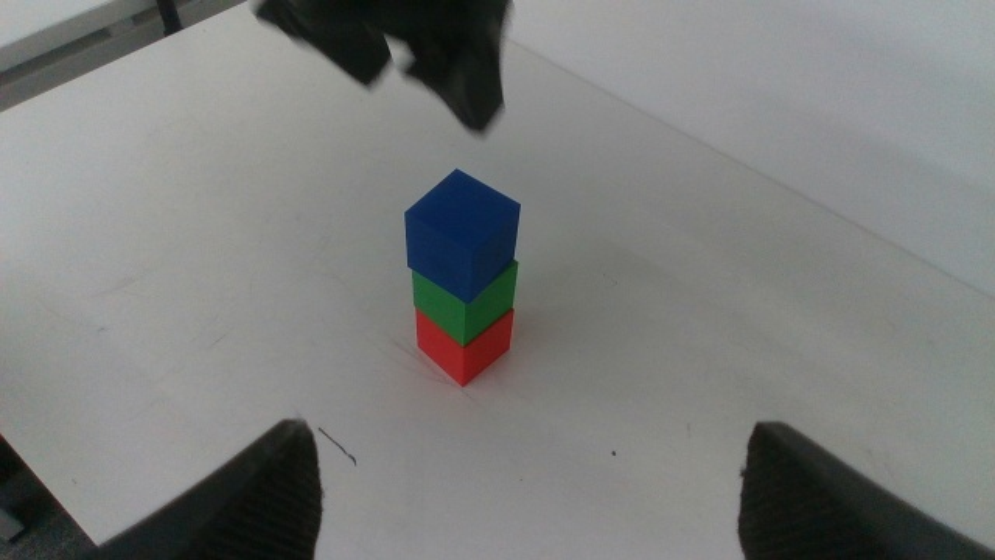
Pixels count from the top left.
Q1. Is the breadth of the blue cube at <460, 223> smaller than 6 inches? Reply YES or NO.
A1. YES

Q2. What's the depth to the green cube at <460, 318>?
A2. roughly 17.8 inches

Q3. please estimate depth for the blue cube at <460, 223>
A3. roughly 16.2 inches

